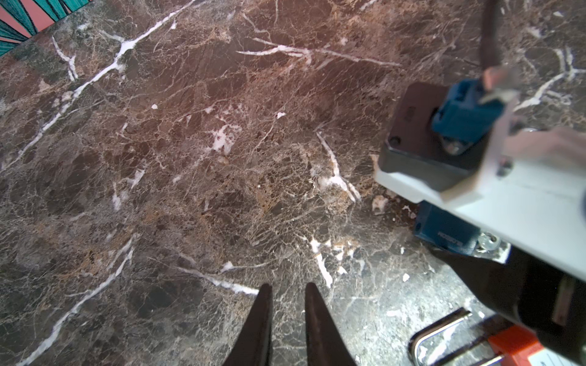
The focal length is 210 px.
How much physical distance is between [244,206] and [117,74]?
8.10 inches

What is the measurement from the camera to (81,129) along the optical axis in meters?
0.22

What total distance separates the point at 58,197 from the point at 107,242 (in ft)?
0.24

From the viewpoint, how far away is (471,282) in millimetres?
113

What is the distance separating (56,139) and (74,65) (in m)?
0.09

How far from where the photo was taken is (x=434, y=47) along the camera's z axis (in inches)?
8.17

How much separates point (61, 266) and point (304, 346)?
0.779 ft

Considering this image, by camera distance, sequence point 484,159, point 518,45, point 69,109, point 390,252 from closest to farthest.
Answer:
point 484,159 → point 390,252 → point 518,45 → point 69,109

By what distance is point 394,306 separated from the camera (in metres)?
0.17

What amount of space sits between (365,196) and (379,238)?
0.04 metres

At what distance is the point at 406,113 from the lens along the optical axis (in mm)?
86

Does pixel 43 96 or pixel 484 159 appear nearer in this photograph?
pixel 484 159

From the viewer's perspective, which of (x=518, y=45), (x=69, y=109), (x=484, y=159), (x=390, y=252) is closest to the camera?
(x=484, y=159)

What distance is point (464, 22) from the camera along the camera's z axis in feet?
0.69

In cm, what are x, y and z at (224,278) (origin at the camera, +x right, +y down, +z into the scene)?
(-5.5, 8.5, 18.2)

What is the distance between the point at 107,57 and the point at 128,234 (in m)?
0.19

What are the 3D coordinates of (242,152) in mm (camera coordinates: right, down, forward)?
(-44, -22, 203)

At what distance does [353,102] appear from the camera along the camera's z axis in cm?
20.3

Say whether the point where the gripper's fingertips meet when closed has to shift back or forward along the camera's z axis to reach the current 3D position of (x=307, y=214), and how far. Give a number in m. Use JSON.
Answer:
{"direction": "forward", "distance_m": 0.093}

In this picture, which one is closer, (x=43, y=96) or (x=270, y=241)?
(x=270, y=241)

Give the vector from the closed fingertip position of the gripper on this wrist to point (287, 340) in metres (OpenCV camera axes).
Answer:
(0.002, 0.076, 0.075)

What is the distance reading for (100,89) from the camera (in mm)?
230

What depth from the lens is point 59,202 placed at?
0.684 ft

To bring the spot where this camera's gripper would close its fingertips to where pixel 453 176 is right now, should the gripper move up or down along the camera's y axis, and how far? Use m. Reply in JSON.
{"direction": "up", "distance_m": 0.051}

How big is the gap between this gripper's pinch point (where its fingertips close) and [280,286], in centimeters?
9.1

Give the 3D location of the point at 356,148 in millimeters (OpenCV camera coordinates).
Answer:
(65, -24, 194)

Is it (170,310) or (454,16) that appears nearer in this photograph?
(170,310)
